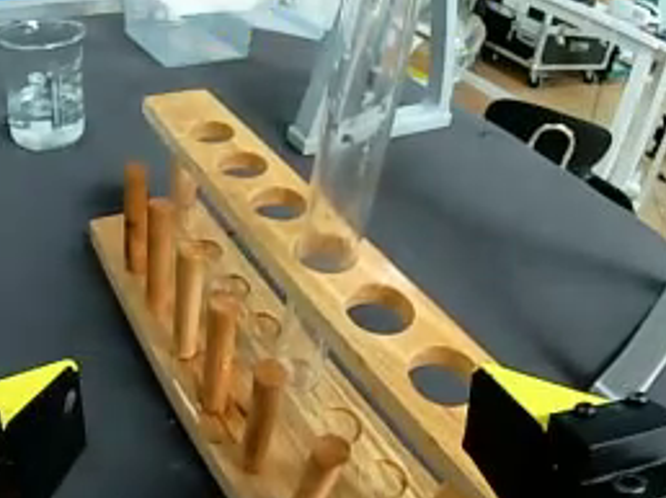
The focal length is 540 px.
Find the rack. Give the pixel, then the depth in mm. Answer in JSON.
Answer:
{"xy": [269, 326], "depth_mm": 249}

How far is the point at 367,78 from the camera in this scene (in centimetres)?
14.0

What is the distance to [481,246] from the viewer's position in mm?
351

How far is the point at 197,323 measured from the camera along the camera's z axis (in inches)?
8.42

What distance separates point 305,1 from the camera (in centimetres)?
268.3

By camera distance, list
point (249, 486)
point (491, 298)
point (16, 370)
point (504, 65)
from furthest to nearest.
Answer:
1. point (504, 65)
2. point (491, 298)
3. point (16, 370)
4. point (249, 486)

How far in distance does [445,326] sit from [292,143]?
0.278m

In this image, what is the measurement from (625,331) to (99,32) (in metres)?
0.596

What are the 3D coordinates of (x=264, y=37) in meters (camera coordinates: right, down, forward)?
(-0.079, -0.249, 0.604)

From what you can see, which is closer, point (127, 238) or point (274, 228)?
point (274, 228)

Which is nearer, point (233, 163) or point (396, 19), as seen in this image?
point (396, 19)

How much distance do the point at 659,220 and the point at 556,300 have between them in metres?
2.264

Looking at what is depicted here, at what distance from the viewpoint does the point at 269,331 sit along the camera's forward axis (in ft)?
0.807

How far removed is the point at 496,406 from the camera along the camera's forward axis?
0.097m

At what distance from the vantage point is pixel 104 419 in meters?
0.207

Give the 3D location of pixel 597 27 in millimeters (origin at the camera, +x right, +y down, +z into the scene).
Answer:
(893, -695, 1539)

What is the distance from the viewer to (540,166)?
46.3cm

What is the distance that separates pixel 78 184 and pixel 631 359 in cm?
34.1
